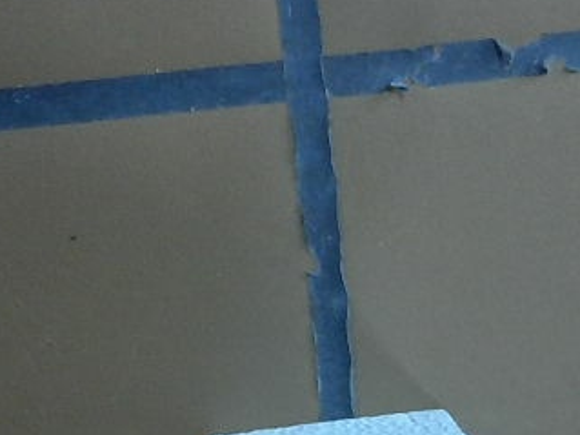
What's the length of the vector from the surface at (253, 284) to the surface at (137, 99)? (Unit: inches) 2 inches
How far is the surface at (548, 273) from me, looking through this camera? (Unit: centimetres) 21 centimetres
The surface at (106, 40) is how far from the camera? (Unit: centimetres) 21 centimetres
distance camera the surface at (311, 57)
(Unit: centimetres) 21 centimetres
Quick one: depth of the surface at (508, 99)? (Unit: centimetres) 21 centimetres
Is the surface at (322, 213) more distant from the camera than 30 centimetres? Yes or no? no
